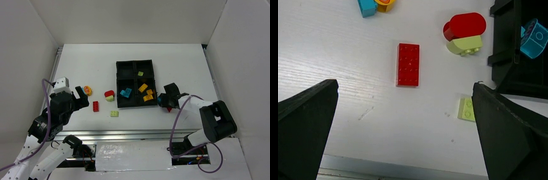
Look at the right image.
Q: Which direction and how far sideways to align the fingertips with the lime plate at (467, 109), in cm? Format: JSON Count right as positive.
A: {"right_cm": 8.7}
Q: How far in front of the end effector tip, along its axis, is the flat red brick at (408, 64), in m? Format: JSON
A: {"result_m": 0.148}
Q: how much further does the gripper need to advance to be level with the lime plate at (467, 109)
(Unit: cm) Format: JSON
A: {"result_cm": 10.2}
